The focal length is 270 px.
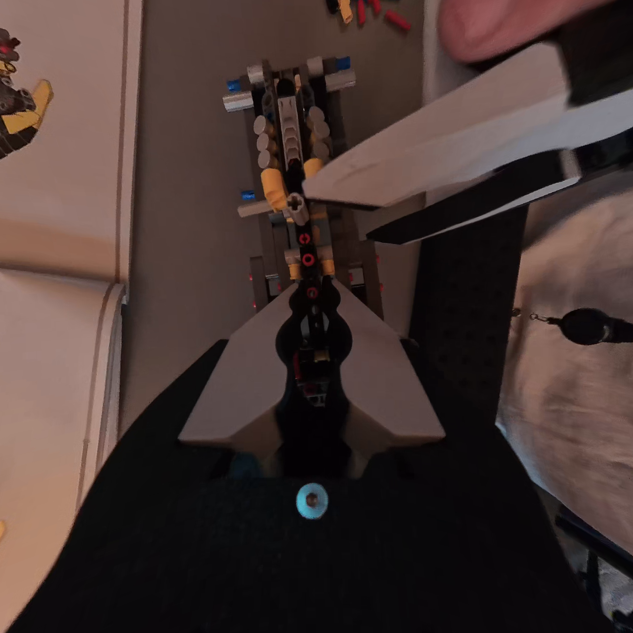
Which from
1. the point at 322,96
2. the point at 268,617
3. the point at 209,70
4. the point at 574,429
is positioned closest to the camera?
the point at 268,617

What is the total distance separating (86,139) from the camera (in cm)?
15.6

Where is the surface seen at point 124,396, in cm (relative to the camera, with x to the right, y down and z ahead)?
(-12.5, 5.2, 17.4)

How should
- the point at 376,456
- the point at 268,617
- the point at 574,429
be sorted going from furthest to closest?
the point at 574,429 > the point at 376,456 > the point at 268,617

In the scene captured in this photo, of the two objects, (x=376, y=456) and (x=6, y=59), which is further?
(x=6, y=59)

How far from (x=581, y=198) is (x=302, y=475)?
0.385 m

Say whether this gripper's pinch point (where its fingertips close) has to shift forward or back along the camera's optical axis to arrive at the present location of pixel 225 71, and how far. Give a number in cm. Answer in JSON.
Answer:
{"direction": "forward", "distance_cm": 2.8}

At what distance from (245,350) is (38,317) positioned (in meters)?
0.139

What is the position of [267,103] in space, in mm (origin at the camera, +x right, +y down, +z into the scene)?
(-24, -104, 130)

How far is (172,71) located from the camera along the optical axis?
170mm

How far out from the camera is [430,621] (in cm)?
3.7

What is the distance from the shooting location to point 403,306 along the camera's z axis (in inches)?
9.65

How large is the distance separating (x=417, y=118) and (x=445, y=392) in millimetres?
74

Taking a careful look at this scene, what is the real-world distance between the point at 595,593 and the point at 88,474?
9.112 ft

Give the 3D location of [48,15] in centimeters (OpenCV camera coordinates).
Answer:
(-14.8, -16.6, 14.7)

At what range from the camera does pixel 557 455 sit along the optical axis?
0.281 meters

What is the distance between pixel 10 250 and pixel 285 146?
0.535 feet

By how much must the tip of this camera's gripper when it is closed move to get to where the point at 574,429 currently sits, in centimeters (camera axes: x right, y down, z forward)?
(25.9, 12.8, 11.4)

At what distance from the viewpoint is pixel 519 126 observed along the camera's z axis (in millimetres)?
62

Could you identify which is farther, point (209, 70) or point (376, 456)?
point (209, 70)

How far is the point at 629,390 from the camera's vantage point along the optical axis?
0.785 ft

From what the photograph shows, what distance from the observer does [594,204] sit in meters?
0.273

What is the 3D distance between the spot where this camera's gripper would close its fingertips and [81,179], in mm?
153

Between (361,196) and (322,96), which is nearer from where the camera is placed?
(361,196)

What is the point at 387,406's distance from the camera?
0.238 feet

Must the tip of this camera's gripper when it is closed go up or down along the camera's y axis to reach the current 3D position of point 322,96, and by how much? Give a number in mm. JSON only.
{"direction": "up", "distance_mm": 101}

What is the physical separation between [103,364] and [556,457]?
0.421 meters
